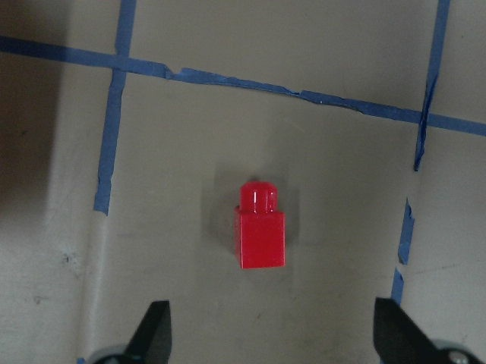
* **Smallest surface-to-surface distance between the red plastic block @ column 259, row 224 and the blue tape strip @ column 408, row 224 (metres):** 0.108
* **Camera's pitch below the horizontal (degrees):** 80
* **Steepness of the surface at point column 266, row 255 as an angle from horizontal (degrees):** 4
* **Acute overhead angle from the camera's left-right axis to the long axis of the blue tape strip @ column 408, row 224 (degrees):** 83
